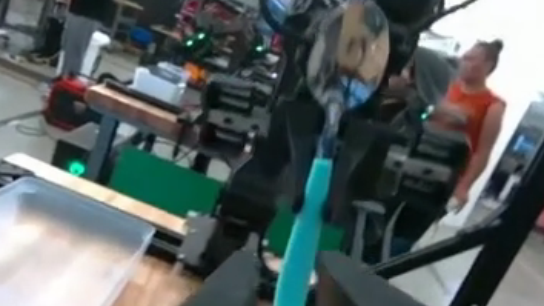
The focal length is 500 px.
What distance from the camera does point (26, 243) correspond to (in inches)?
23.70

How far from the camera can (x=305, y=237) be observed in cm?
27.7

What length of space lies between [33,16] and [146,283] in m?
5.264

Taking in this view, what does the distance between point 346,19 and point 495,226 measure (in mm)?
493

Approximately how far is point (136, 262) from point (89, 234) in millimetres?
100

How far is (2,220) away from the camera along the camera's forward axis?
60.5cm

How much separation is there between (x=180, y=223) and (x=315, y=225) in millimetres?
610

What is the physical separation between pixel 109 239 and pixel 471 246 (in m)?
0.509

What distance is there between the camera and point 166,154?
181.7 centimetres

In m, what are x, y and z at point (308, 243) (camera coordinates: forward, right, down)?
(0.276, 0.020, 0.051)

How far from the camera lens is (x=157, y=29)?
4657 millimetres

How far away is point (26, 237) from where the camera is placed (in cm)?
61.4

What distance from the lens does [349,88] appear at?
1.074 ft

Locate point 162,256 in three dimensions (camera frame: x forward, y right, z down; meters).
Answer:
(0.718, -0.163, 0.152)

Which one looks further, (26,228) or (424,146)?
(26,228)

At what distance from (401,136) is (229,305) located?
29.9 cm

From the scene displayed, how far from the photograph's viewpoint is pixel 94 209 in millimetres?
692

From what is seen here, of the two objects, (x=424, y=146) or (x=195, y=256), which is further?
(x=195, y=256)

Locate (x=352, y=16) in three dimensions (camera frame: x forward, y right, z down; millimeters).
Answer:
(325, 50, -86)

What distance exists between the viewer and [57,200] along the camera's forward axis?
0.687m

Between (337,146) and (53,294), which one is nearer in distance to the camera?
(337,146)

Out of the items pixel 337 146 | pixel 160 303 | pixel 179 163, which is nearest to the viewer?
pixel 337 146

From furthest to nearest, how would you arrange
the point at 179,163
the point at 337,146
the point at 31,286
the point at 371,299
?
the point at 179,163 → the point at 31,286 → the point at 337,146 → the point at 371,299
